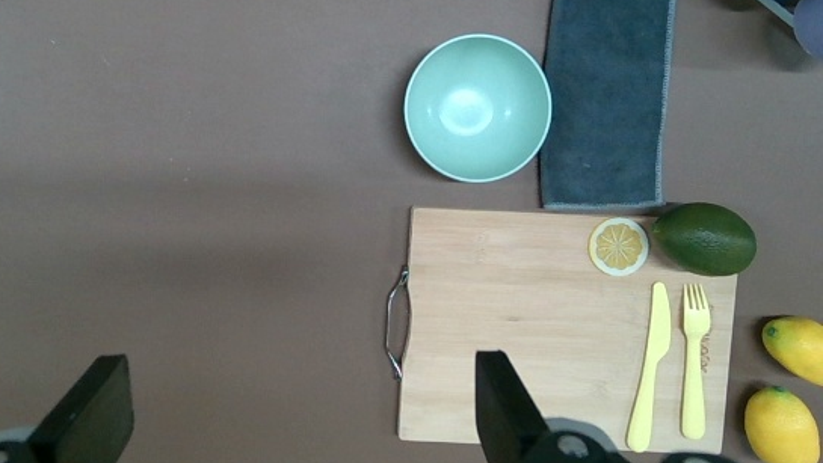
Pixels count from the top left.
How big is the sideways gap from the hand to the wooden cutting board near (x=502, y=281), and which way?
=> Looks like 17.1 cm to the right.
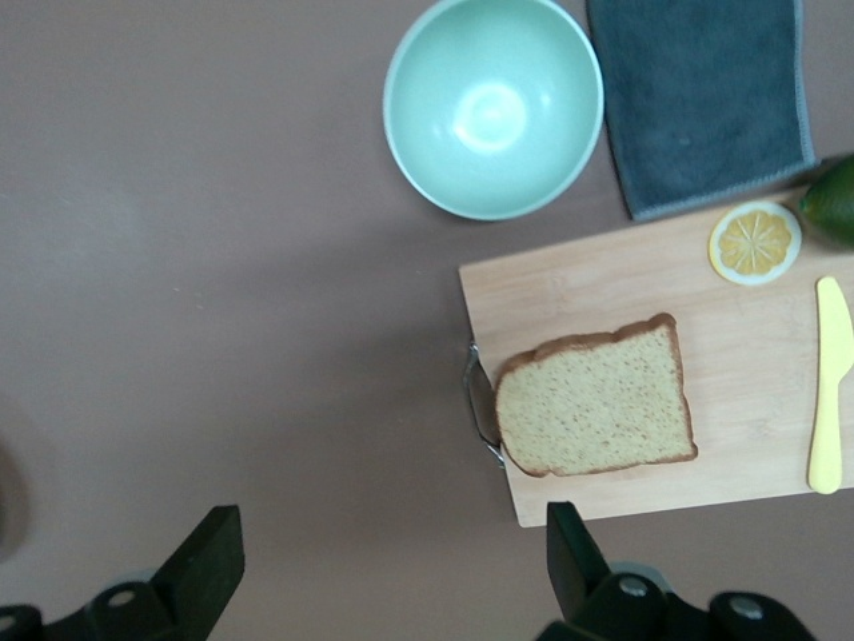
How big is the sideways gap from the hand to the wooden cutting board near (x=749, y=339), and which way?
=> Looks like 24.8 cm to the right.
